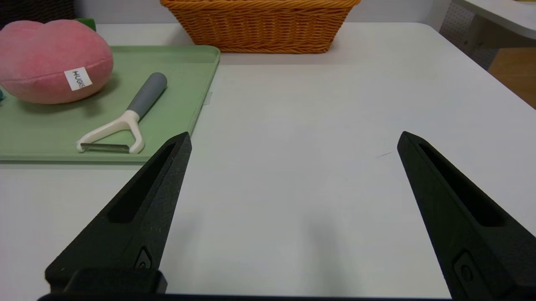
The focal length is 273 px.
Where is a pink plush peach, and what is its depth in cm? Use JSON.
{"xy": [53, 60], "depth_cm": 28.6}
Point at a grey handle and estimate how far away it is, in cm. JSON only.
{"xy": [148, 96], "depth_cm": 32.4}
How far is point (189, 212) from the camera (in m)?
0.22
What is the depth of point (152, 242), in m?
0.08
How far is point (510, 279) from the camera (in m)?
0.06
